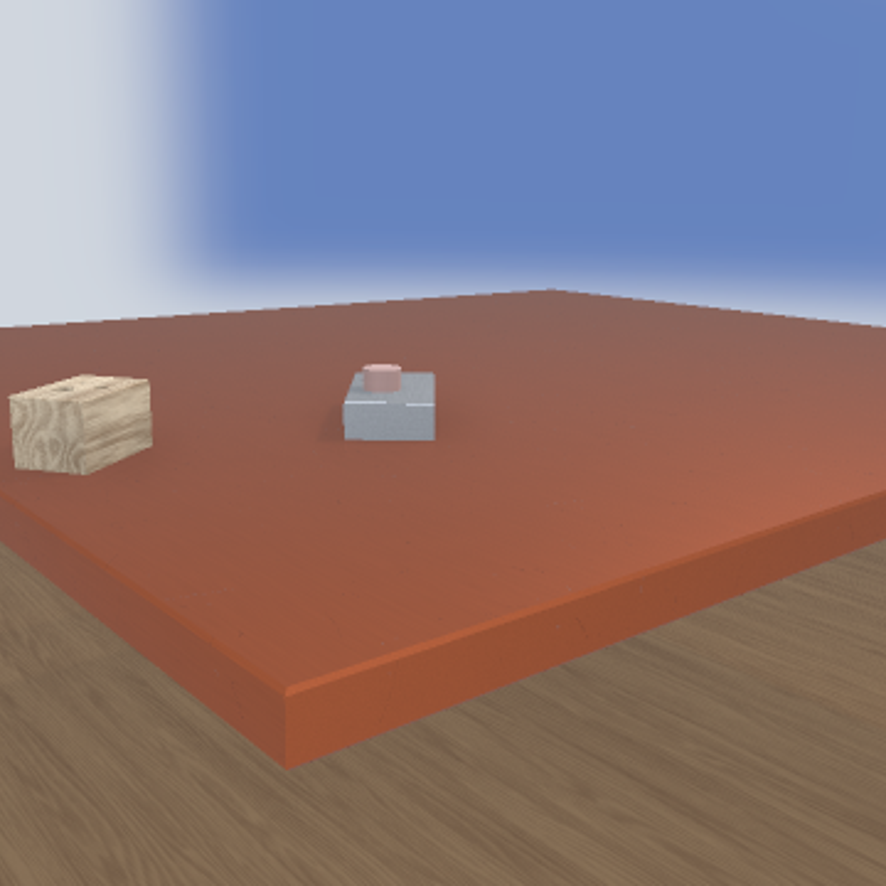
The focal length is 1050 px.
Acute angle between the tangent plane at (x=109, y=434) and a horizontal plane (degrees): 90
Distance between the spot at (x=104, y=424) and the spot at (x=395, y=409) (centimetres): 18
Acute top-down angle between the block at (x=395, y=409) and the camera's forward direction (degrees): 1
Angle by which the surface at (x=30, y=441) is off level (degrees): 90
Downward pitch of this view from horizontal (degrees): 14
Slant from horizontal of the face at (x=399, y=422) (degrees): 90
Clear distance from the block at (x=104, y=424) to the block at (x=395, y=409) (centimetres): 12
